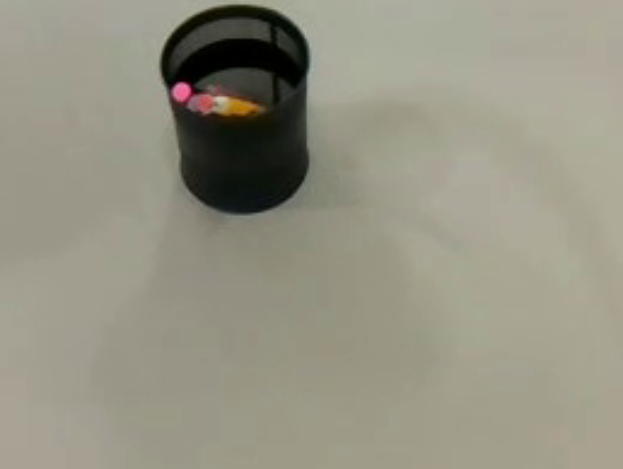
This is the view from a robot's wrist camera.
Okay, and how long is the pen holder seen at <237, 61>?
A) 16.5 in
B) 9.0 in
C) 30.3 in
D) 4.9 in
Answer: D
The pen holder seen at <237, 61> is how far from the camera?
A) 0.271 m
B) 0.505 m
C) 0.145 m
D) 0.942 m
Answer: B
